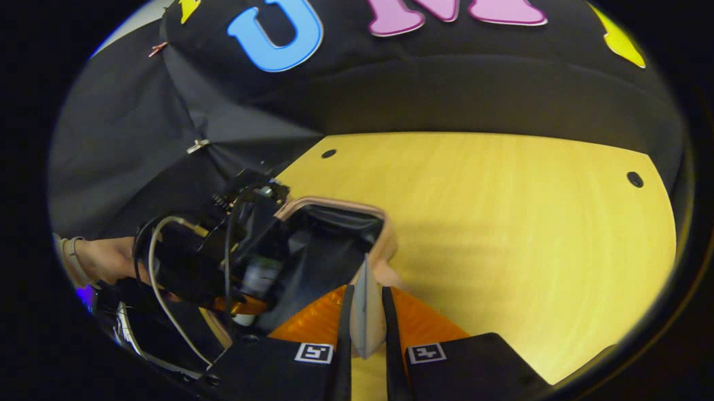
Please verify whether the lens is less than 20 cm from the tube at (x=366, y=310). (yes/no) yes
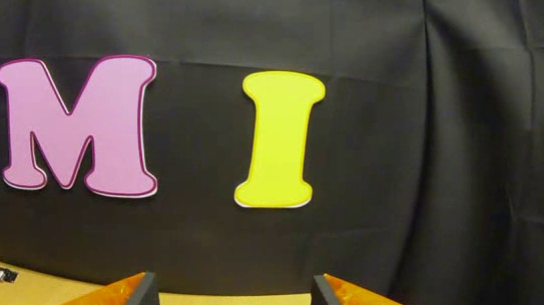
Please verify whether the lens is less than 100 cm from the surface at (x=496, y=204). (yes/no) yes
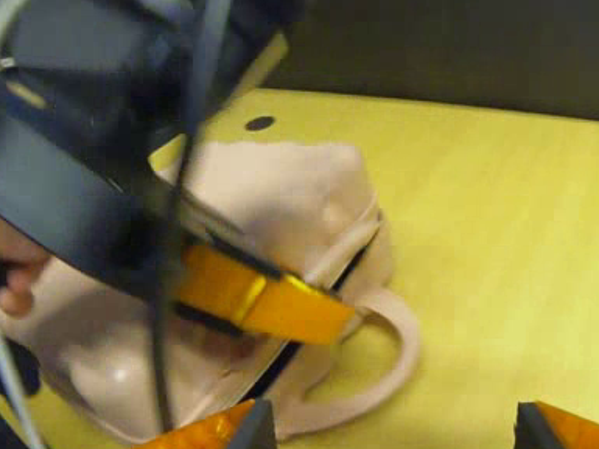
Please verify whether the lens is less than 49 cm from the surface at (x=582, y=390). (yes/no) yes
